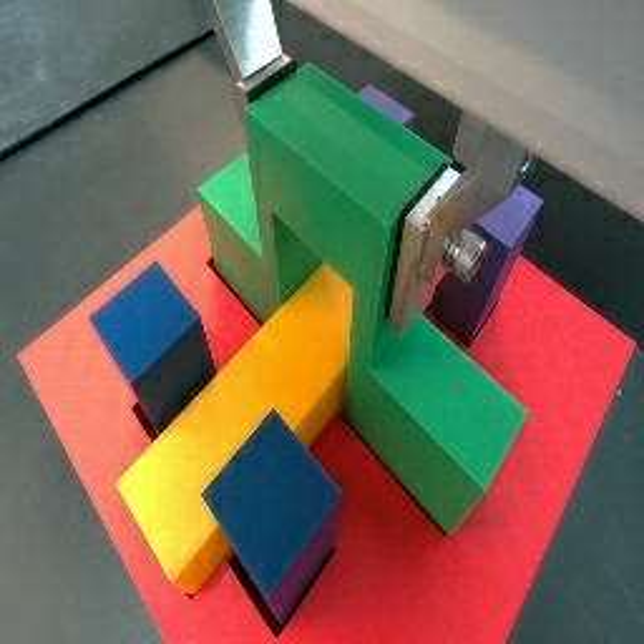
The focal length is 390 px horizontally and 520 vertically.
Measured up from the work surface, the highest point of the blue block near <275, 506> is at 11.0 cm.
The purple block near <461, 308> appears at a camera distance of 19.4 cm.
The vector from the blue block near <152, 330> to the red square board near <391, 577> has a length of 11.8 cm.
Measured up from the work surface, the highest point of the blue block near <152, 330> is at 10.9 cm.
